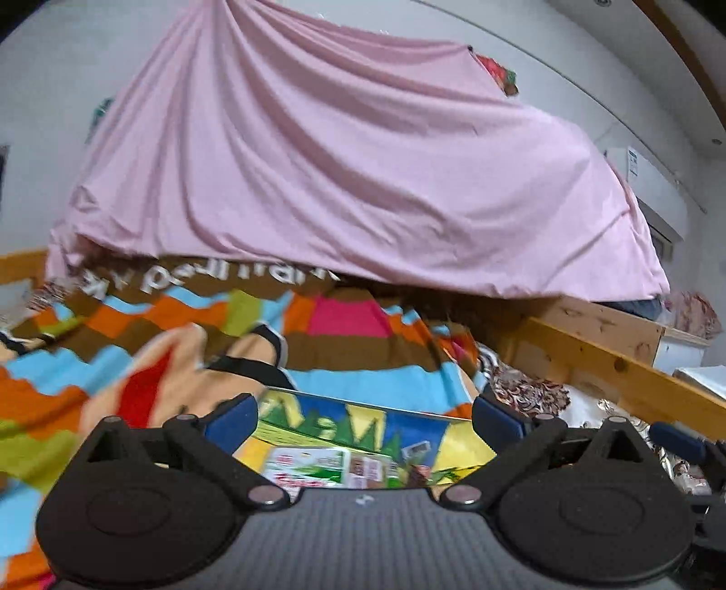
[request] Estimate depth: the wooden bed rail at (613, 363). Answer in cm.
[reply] 47 centimeters
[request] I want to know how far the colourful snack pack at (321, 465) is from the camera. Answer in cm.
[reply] 35 centimeters
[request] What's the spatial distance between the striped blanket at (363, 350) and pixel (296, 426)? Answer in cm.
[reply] 18 centimeters
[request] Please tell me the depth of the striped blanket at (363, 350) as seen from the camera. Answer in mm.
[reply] 556 millimeters
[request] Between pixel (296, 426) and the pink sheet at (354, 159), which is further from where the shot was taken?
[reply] the pink sheet at (354, 159)
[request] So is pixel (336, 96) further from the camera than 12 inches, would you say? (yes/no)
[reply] yes
